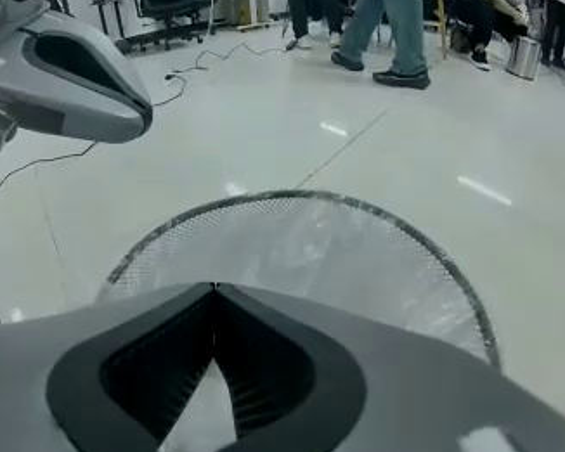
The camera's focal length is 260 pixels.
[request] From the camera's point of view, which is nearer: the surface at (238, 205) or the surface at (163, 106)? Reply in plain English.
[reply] the surface at (238, 205)
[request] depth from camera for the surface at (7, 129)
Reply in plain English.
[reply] Depth: 105 mm.
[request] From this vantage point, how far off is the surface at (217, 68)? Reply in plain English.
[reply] 1391 mm from the camera.
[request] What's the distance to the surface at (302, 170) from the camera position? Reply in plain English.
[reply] It's roughly 683 mm from the lens.
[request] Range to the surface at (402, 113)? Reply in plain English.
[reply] Approximately 954 mm.
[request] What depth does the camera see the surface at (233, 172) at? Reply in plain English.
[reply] I'd estimate 669 mm.
